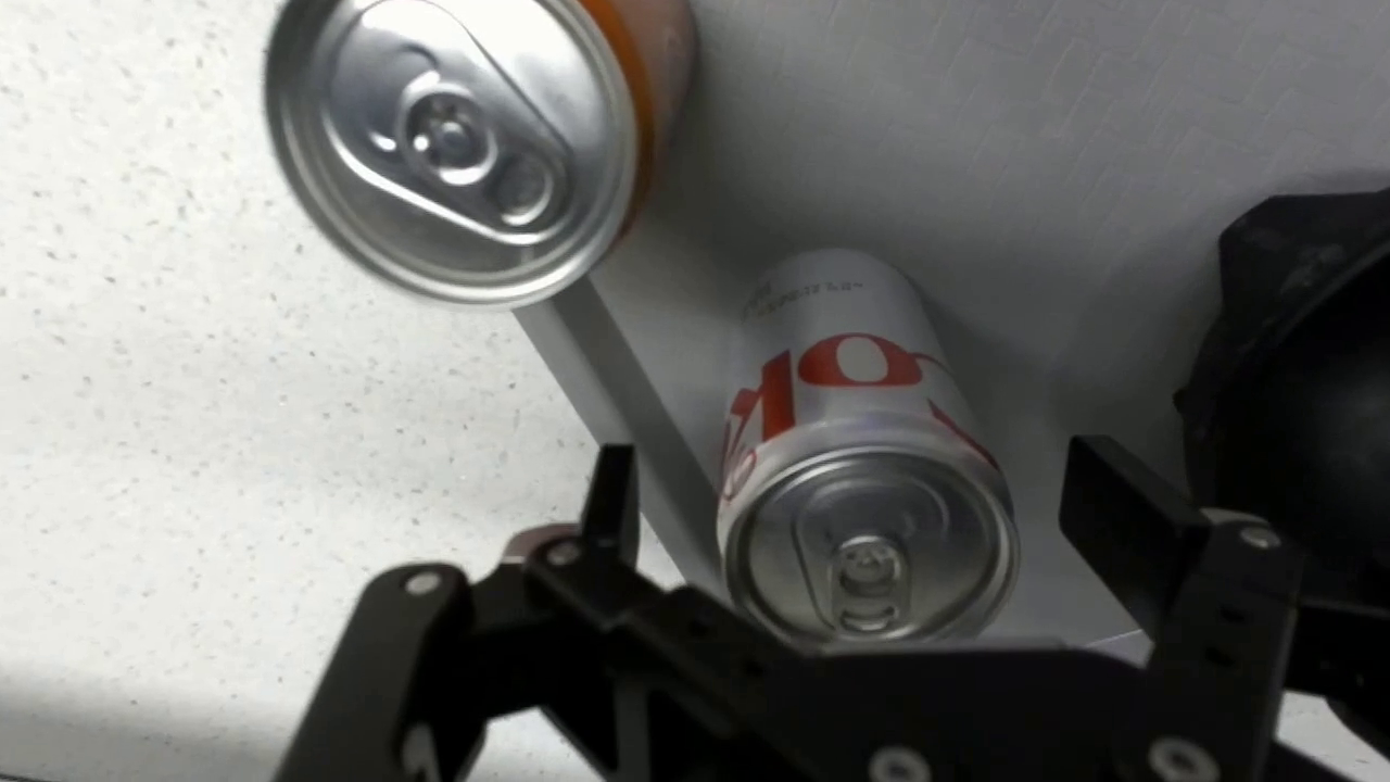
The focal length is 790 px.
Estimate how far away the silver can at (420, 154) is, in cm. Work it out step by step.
Physical span ≈ 5.6 cm
Edge pixels: (278, 154), (657, 154)
Span in the image = 657 − 278 = 379 px
Distance = focal length × physical span ÷ span in the image = 790 × 5.6 ÷ 379 = 11.7 cm
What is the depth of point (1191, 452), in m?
0.192
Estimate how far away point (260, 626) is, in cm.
31.8
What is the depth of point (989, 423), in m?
0.252
